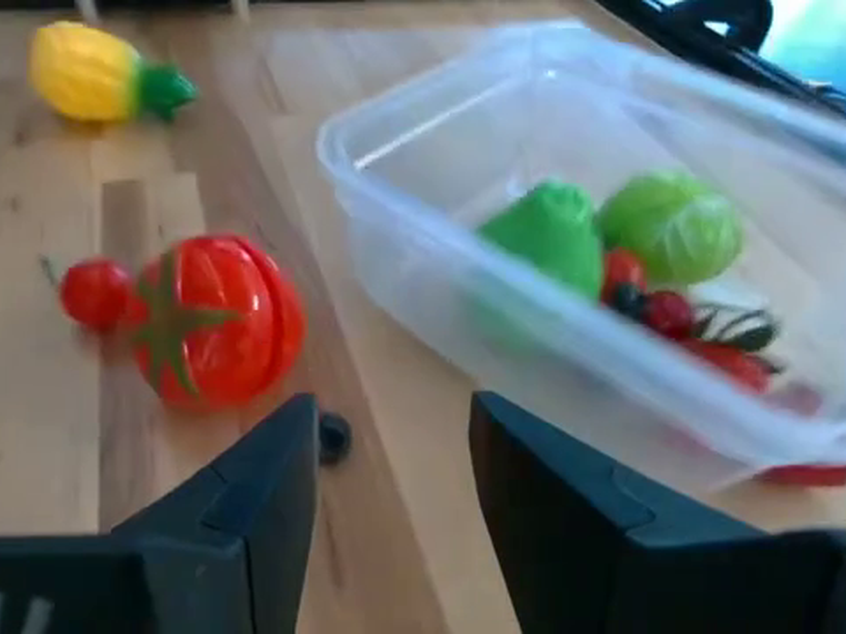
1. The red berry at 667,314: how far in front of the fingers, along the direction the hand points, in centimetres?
9.4 centimetres.
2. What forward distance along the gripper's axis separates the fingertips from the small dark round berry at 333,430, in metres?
It's 0.058 metres.
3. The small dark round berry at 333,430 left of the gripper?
Yep
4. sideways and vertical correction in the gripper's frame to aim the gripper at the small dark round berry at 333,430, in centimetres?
Go 1.4 centimetres left and 3.9 centimetres down.
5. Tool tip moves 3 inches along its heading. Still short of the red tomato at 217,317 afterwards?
Nope
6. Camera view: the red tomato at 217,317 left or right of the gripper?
It's left for the red tomato at 217,317.
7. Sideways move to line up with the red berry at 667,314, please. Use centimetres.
It's 10.3 centimetres right.
